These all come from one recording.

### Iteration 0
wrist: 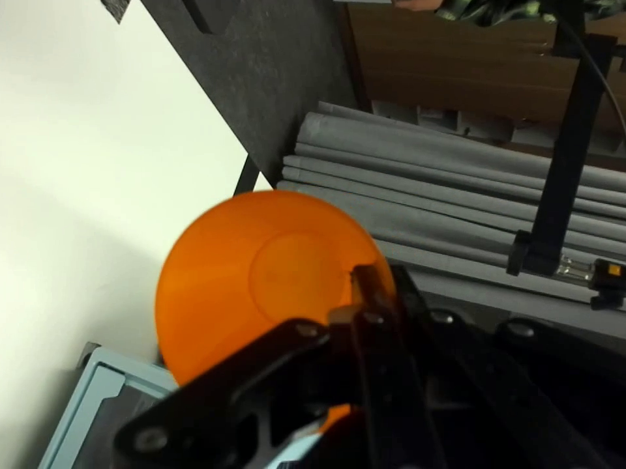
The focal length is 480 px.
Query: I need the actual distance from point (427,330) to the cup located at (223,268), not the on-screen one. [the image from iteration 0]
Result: 9 cm.

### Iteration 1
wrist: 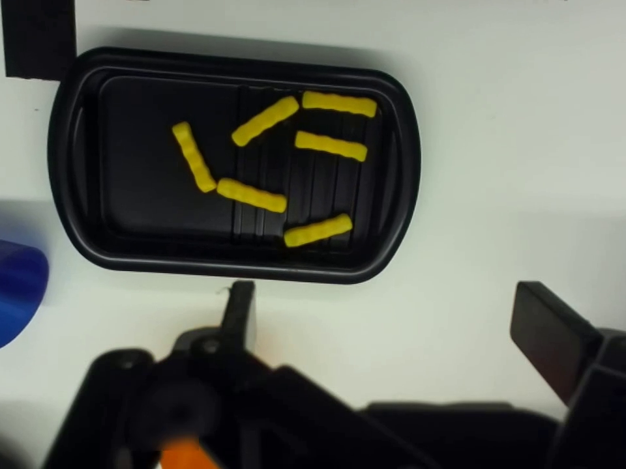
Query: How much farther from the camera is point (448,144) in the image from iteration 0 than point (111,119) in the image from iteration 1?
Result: 212 cm.
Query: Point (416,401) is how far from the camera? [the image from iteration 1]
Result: 43 cm.
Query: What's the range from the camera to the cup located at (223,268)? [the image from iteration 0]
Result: 19 cm.
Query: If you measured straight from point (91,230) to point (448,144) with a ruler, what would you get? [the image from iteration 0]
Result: 228 cm.
